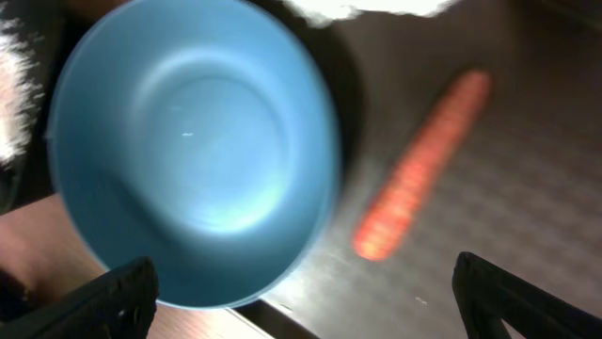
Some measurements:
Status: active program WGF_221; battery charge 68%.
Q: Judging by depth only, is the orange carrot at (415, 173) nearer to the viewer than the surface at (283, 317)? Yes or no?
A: Yes
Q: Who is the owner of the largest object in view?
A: The owner of that object cannot be determined from the photo.
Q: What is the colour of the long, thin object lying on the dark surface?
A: Orange.
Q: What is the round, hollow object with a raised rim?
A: A bowl.
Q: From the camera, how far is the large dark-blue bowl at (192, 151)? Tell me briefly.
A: It's 0.241 m away.
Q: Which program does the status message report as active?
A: The active program is WGF_221.
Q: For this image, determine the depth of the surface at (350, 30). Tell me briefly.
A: Roughly 0.207 m from the viewpoint.
